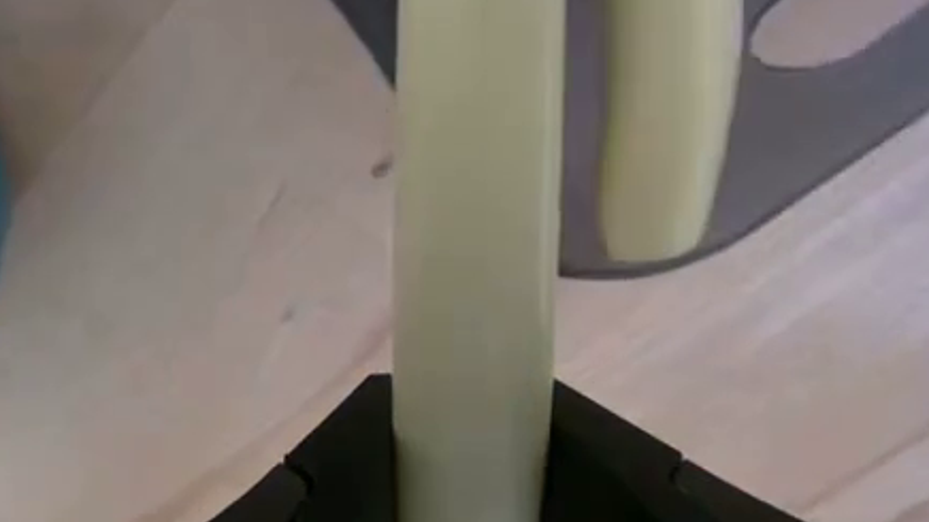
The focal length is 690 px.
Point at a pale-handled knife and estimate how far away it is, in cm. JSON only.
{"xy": [476, 250], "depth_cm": 7.8}
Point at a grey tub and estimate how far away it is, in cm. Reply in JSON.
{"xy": [812, 56], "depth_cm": 16.1}
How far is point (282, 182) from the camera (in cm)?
16.1
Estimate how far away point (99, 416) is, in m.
0.20
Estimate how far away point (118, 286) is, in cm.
17.1
